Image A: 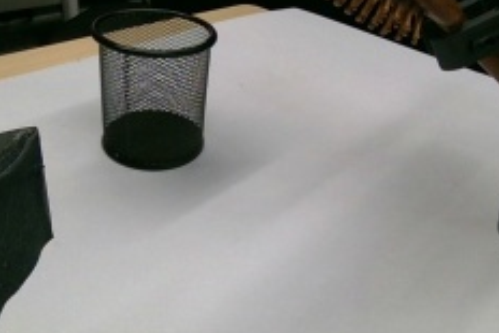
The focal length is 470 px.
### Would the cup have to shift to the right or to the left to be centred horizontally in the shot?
right

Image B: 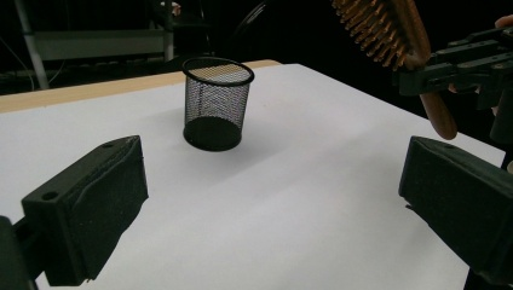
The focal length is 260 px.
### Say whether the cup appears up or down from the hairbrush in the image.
down

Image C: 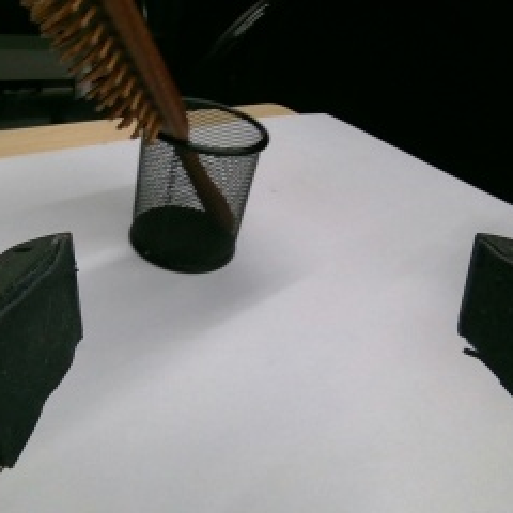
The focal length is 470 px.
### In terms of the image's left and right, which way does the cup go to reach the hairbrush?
left

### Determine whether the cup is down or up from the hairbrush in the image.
down

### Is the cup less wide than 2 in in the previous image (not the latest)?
no

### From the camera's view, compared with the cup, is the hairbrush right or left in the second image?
right

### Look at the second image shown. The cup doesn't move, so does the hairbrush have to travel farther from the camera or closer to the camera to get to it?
farther

